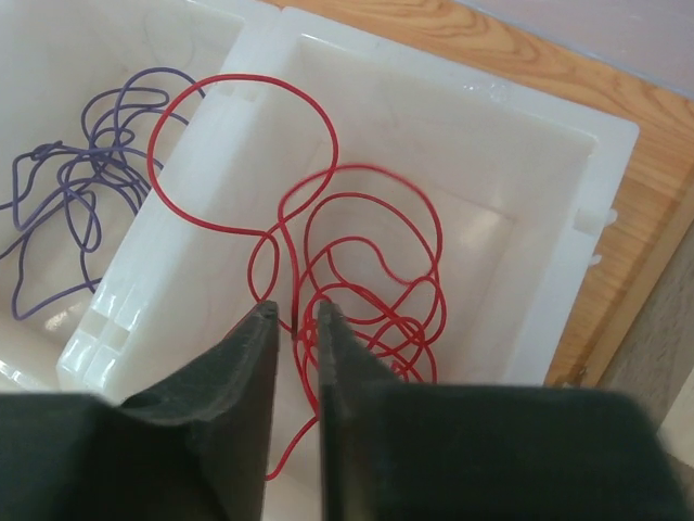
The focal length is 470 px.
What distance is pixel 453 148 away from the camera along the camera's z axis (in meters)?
0.18

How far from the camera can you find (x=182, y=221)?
0.14 meters

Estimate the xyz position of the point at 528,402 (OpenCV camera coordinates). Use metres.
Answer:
(0.013, 0.010, 0.034)

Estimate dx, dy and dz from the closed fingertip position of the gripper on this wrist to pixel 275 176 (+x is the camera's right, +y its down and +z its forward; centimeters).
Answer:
(-0.9, -4.9, 2.6)

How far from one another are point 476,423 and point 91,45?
25.3 centimetres

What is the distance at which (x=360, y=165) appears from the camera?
21.1 cm

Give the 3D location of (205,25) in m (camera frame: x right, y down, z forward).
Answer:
(-0.053, -0.088, 0.169)

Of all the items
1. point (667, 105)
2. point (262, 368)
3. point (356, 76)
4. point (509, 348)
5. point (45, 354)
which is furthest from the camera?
point (667, 105)

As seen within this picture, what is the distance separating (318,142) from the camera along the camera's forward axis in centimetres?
19.2

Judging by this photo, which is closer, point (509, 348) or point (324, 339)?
point (324, 339)

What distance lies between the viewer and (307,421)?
202 millimetres

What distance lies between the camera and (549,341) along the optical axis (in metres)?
0.13

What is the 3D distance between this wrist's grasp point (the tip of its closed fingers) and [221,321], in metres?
0.06

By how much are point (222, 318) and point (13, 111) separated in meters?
0.13

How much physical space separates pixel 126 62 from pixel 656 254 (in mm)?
268

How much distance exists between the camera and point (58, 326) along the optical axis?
0.22 m

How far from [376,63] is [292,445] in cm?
15.5

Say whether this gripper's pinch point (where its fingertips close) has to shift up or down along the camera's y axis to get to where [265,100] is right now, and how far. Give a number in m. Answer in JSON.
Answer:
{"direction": "up", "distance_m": 0.070}

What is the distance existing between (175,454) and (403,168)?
0.565 ft

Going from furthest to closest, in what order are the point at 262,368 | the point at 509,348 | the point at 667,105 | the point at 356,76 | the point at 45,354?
the point at 667,105
the point at 45,354
the point at 356,76
the point at 509,348
the point at 262,368

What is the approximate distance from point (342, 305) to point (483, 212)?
74 millimetres

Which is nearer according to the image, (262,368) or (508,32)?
(262,368)

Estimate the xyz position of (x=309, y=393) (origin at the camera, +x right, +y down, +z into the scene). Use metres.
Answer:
(-0.017, 0.058, 0.203)

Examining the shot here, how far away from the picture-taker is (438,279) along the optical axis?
0.687 feet

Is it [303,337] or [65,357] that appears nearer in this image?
[65,357]

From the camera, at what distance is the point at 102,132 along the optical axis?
0.757 ft

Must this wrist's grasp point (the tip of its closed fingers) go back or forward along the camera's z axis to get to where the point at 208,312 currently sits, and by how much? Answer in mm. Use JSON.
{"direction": "forward", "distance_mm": 27}
